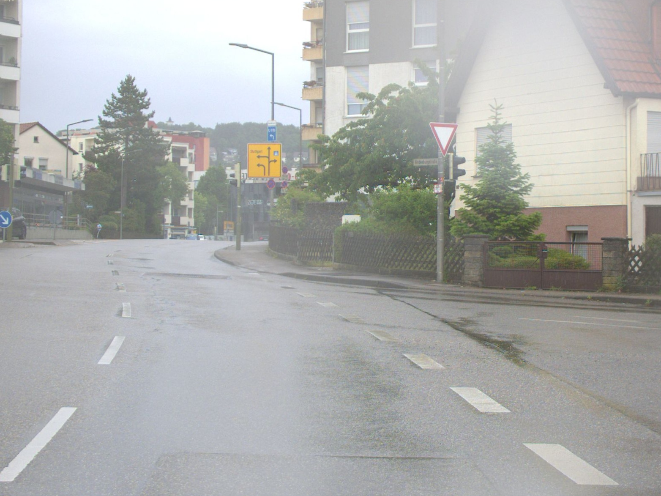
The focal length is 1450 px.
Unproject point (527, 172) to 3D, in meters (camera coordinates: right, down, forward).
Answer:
(4.45, -1.70, 32.66)

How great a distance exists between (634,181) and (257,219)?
104ft

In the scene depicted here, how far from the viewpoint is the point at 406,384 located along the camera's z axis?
13.1m

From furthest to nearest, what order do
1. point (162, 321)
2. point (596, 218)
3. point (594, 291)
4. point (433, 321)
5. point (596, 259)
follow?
point (596, 218), point (596, 259), point (594, 291), point (433, 321), point (162, 321)

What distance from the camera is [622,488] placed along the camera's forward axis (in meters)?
8.44

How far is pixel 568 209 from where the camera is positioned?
3514 centimetres

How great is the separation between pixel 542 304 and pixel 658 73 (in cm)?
1029

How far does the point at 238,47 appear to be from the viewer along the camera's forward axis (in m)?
62.3

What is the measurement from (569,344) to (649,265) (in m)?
16.2

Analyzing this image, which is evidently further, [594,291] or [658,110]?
[658,110]

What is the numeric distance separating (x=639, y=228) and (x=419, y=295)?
766 cm

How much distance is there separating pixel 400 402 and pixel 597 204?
2298cm

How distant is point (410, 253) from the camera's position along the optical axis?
33649 millimetres

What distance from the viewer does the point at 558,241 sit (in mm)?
32225

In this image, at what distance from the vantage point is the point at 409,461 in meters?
9.11

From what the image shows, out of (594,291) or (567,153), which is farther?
(567,153)

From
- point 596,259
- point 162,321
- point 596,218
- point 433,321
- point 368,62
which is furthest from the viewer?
point 368,62

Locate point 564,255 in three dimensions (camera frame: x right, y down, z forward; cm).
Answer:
(523, 17, 3234)

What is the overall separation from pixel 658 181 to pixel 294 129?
31405mm

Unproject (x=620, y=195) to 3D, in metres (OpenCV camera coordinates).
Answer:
(6.70, -1.21, 33.33)

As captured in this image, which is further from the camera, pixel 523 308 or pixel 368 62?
pixel 368 62

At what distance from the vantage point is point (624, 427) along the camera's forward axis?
1087cm

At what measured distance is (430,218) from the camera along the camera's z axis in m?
36.6
